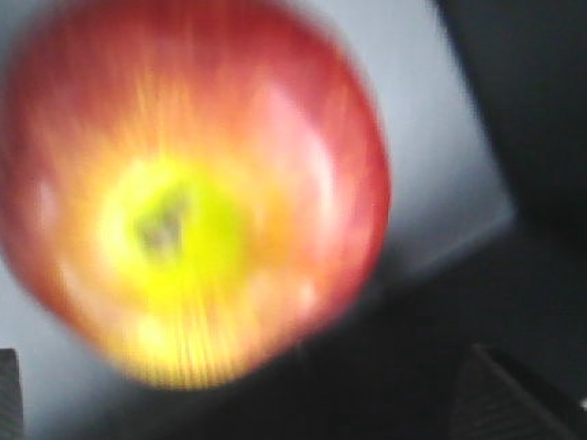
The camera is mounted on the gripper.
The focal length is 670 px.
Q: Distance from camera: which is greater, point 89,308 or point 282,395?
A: point 282,395
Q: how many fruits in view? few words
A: just one
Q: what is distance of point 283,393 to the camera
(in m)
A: 0.217
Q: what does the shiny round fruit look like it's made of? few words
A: smooth waxy skin, or plastic if fake
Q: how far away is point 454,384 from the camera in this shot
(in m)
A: 0.199
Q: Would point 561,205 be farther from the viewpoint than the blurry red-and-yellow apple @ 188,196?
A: yes
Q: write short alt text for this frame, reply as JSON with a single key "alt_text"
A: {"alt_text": "Blurry close-up of a red and yellow apple on a light grey surface with a dark area beside it"}
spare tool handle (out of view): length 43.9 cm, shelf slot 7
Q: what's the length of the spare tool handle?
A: The spare tool handle is 43.9 cm long.
